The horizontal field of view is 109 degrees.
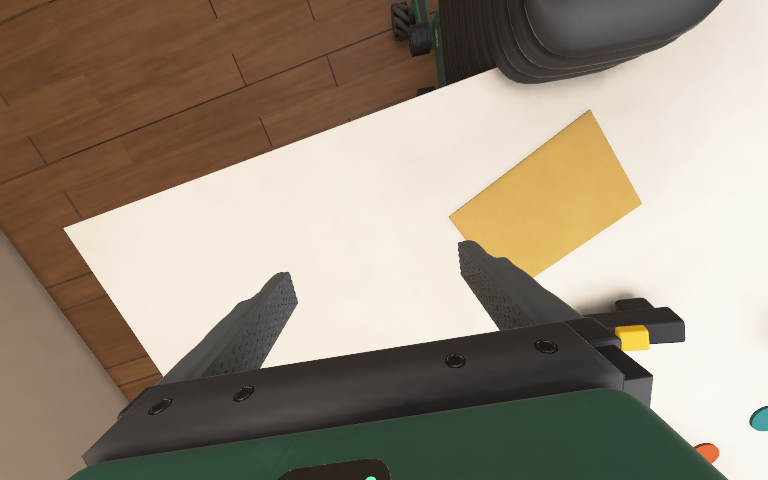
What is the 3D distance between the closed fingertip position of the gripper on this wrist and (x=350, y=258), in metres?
0.447

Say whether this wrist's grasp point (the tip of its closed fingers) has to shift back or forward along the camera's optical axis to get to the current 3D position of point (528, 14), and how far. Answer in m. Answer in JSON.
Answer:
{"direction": "forward", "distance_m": 0.196}

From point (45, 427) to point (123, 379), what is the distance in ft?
1.064

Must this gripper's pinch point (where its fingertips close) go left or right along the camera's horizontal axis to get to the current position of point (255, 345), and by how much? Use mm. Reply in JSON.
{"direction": "left", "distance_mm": 54}

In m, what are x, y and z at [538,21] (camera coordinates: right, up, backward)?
(0.210, 0.296, -0.377)

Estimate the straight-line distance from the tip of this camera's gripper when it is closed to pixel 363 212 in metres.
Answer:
0.422

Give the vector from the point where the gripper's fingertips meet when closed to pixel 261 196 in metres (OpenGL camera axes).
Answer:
(-0.252, 0.114, -0.401)

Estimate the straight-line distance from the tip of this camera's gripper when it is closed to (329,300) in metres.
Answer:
0.498

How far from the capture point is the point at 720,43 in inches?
20.41

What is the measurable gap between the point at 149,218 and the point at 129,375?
159.3 centimetres

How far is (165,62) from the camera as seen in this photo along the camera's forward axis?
1164 millimetres

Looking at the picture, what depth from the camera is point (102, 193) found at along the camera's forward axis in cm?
130.7

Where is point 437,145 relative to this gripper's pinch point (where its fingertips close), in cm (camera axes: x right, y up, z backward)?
(11.4, 21.3, -37.7)

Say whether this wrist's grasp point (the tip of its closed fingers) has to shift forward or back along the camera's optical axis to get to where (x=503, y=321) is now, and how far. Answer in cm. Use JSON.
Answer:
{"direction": "back", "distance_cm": 6.6}

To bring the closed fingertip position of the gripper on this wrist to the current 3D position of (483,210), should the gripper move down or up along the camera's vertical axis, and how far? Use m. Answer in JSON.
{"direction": "up", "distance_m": 0.085}

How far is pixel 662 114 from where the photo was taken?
21.67 inches

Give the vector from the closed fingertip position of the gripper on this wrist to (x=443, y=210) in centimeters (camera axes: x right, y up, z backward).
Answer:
(13.3, 8.6, -41.3)

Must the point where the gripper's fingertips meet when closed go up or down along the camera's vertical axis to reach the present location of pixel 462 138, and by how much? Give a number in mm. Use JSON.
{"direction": "up", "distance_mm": 226}

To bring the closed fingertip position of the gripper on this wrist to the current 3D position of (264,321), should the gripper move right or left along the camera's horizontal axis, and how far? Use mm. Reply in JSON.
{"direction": "left", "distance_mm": 55}

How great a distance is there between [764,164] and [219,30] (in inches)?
67.48
